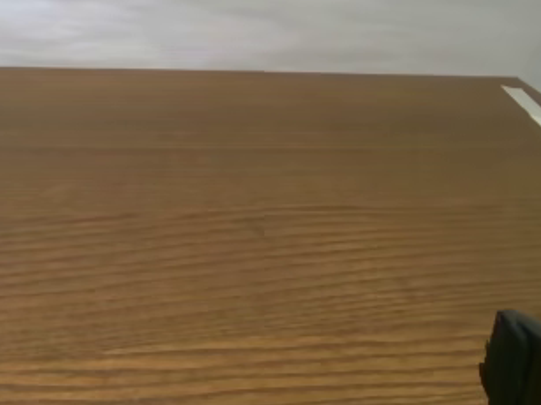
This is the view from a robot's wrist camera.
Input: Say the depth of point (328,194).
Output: 18.7 in from the camera.
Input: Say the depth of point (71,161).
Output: 17.8 in from the camera.
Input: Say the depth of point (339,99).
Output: 24.9 in from the camera.
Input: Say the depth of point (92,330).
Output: 12.5 in from the camera.
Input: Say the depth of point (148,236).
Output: 15.5 in from the camera.
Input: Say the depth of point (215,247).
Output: 15.6 in from the camera.
